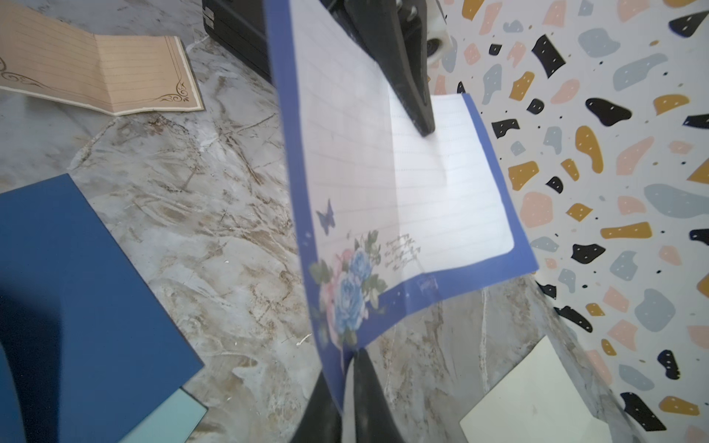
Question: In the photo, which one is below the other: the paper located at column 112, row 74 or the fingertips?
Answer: The fingertips appear below the paper located at column 112, row 74 in the photo.

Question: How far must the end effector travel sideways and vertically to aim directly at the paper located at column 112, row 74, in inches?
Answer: Move 11.5 in to the left and 4.0 in up.

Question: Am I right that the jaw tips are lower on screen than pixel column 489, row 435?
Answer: No.

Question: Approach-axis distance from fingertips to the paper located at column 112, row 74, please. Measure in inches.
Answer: Roughly 11.0 in.

